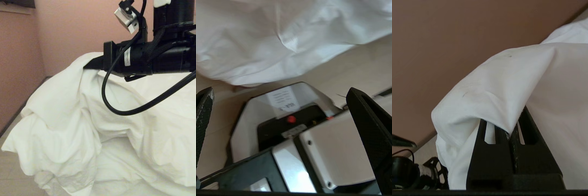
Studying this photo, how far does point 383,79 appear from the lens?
1466 millimetres

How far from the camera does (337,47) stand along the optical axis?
726 millimetres

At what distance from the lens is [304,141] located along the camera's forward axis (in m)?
0.419

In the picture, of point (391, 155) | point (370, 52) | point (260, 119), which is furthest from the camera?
point (370, 52)

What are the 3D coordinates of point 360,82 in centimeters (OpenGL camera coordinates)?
(45.7, 10.9, -132.9)

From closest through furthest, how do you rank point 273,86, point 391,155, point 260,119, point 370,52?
point 391,155, point 260,119, point 273,86, point 370,52

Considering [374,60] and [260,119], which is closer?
[260,119]

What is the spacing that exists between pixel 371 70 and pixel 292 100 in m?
0.968

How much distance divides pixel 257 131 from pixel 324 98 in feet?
1.007

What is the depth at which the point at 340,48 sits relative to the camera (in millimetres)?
733

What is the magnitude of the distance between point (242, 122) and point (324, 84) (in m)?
0.708

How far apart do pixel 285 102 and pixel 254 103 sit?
0.377 feet

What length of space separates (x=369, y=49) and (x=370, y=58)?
7.8 centimetres

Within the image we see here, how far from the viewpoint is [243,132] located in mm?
566

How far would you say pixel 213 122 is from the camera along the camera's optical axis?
29.19 inches

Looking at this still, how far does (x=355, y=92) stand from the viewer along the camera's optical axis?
4.86 inches

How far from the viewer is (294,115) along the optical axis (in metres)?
0.651

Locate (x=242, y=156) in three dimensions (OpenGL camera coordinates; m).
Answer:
(-0.159, -0.183, -0.532)

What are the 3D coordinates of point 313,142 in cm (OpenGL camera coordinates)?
(4.3, -10.2, -41.8)

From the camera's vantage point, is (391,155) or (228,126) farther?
(228,126)

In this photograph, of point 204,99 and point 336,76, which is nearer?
point 204,99

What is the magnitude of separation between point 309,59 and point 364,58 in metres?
0.895

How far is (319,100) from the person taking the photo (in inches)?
28.22
